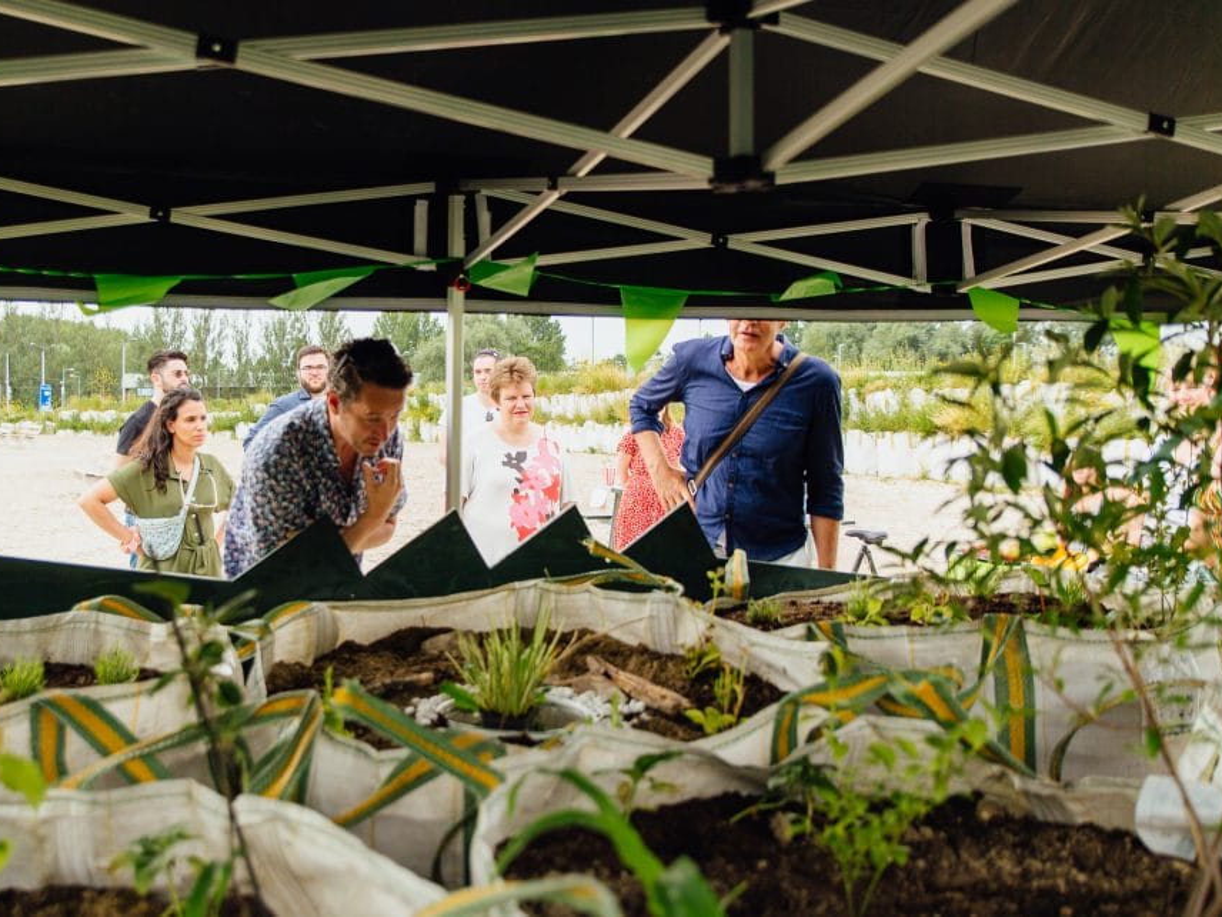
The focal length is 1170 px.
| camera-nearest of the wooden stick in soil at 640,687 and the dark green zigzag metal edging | wooden stick in soil |
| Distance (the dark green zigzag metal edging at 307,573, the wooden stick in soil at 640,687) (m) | 0.7 |
